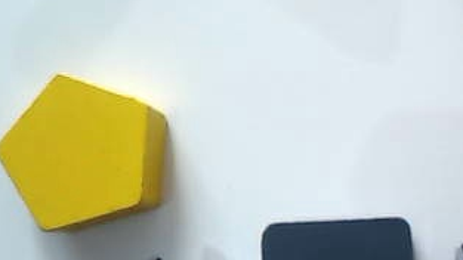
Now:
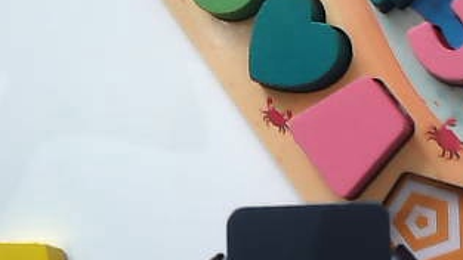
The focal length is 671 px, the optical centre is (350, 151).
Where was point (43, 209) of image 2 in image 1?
[149, 50]
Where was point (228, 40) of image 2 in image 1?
out of view
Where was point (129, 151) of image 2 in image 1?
[292, 2]
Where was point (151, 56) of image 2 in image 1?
out of view
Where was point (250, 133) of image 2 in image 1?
out of view
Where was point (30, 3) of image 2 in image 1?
out of view
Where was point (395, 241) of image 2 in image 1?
out of view
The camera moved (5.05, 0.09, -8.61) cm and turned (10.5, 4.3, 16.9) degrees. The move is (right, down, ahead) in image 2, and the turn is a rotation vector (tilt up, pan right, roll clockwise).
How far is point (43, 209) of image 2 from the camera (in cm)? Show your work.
Same point in image 1: (149, 50)
Lens distortion: small
Corrected for the turn = (149, 50) rotated by (-10.5, -4.3, -16.9) degrees = (91, 243)
Shift in x = 91 - 43 = 48 px
Pixels from centre = 91 - 350 = -259 px
Depth = (focal length * move right - pixels from centre * move ahead) / shift = (671 * 5.05 - (-259) * (-8.61)) / 48 = (3388.55 - 2229.99) / 48 = 1158.56 / 48 = 24.1 cm
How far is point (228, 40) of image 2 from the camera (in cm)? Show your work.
Same point in image 1: out of view, so can't triangulate
Depth by eye ~ 25.1 cm
